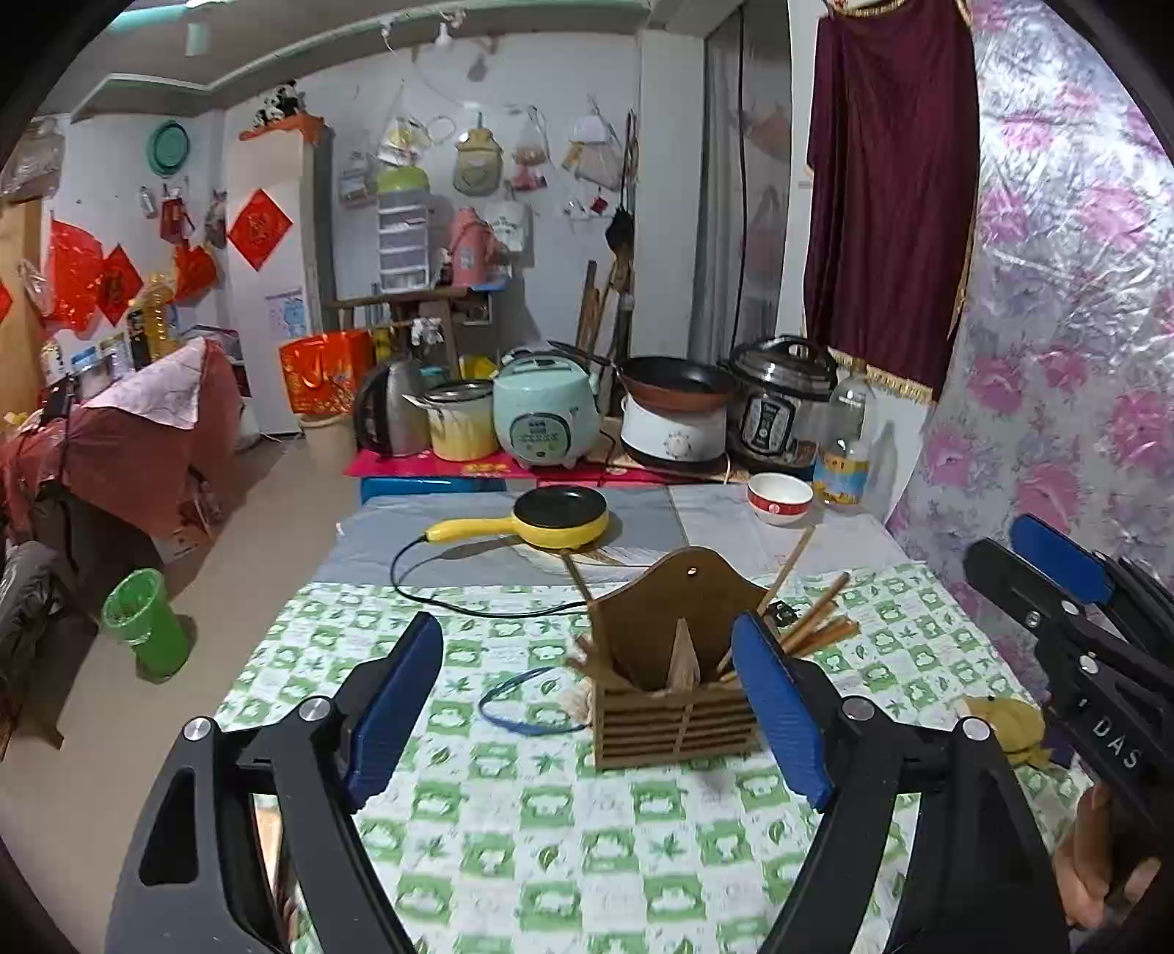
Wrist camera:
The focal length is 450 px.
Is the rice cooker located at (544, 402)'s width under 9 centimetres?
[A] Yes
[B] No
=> [B]
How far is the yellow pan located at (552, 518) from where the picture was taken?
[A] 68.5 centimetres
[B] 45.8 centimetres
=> [A]
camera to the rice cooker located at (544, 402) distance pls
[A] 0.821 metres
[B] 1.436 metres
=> [A]
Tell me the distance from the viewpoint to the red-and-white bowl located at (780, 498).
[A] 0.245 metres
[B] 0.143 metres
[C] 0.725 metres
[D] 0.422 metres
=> [C]
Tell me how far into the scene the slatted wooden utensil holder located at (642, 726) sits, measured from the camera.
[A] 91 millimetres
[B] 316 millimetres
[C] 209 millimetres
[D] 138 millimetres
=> [B]
